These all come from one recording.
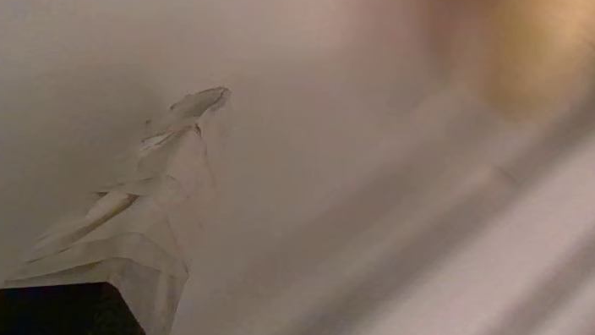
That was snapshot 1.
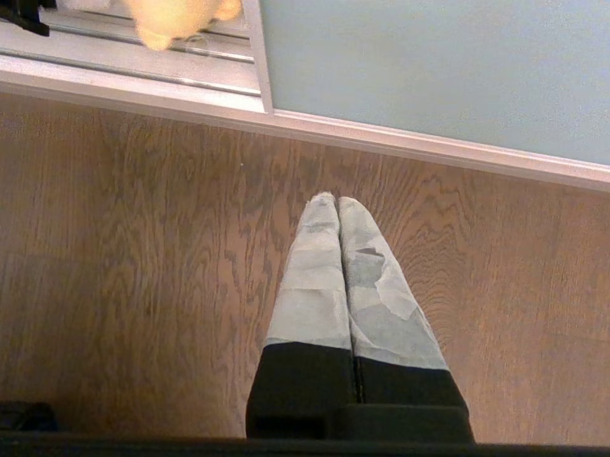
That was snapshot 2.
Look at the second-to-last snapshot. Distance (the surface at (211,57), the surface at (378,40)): 2.0 inches.
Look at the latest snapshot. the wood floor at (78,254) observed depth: 21.7 inches.
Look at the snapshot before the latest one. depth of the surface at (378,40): 6.6 inches.
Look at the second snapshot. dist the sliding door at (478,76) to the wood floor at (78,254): 20.6 inches.
